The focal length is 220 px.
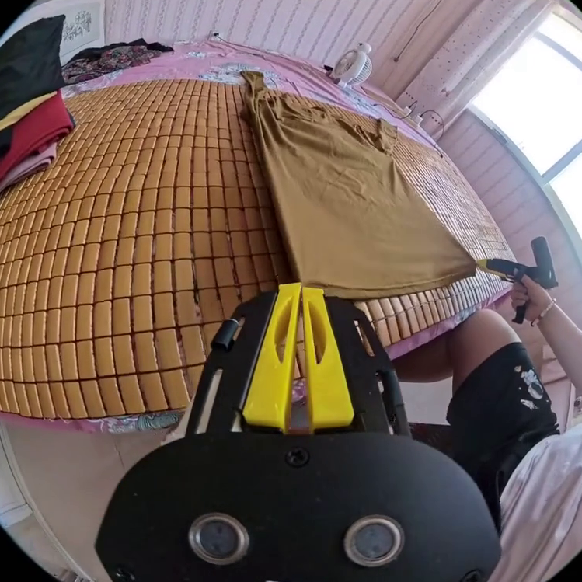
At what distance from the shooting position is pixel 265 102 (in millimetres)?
432

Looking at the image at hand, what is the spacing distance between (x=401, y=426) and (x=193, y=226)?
11.52 inches

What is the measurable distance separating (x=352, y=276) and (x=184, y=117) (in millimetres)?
476

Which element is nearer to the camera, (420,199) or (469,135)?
(420,199)

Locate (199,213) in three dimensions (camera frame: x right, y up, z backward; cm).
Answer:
(-12.6, 10.4, -27.4)

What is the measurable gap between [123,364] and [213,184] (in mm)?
268

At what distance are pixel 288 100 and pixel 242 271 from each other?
648mm

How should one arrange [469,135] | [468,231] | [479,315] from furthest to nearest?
[469,135]
[468,231]
[479,315]

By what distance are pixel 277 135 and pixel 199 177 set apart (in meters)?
0.21

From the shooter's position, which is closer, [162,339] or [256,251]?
[162,339]

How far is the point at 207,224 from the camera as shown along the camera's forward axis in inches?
10.73

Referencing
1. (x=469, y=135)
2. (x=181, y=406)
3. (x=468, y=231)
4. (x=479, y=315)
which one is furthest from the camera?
(x=469, y=135)

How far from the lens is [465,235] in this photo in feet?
1.80

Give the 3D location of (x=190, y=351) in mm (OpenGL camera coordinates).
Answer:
(-103, -62, -207)

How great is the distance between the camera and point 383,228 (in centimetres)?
37.7

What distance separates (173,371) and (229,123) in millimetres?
482

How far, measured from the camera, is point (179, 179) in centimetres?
28.3

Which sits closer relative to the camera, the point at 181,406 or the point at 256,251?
the point at 181,406

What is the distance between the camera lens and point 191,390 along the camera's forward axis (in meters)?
0.20

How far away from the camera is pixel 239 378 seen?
2.85 inches

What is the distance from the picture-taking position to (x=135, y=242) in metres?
0.23

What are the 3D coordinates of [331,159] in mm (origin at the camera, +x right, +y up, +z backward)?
(84, 284, -419)

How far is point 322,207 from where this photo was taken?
34.6cm
